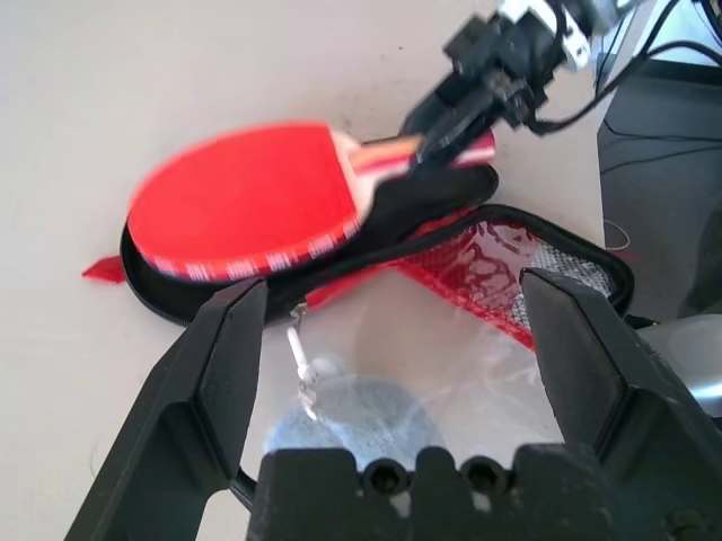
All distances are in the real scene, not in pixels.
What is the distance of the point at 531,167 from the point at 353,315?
0.742 feet

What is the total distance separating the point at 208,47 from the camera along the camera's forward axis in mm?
541

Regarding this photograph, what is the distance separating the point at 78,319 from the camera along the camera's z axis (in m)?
0.287

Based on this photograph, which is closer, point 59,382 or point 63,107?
point 59,382

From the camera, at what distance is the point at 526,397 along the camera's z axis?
262 millimetres

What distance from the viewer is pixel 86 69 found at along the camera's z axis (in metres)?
0.494

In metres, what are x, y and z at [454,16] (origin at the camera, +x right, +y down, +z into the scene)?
(0.131, -0.363, 0.628)

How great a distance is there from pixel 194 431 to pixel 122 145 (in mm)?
405

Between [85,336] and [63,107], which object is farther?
[63,107]

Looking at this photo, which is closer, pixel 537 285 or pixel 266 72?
pixel 537 285

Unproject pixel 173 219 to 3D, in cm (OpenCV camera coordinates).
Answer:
(-13.3, -3.7, 31.4)

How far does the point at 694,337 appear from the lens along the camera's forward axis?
40.9cm

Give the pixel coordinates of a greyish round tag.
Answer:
[361, 411]

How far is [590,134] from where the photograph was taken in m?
0.437

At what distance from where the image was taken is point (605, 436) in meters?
0.079

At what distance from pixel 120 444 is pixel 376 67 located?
0.530 m

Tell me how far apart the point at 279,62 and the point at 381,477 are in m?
0.545

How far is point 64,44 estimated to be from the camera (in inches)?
20.80
